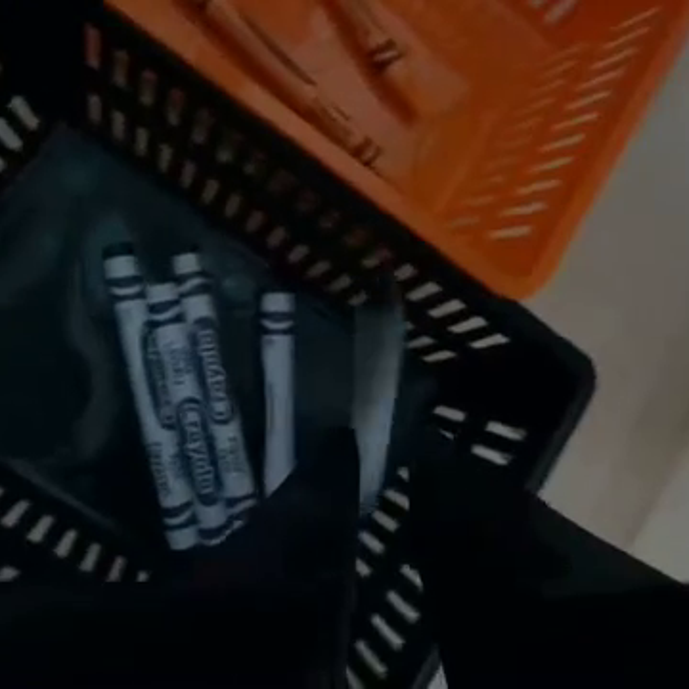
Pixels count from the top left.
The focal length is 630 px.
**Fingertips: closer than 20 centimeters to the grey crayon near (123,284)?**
Yep.

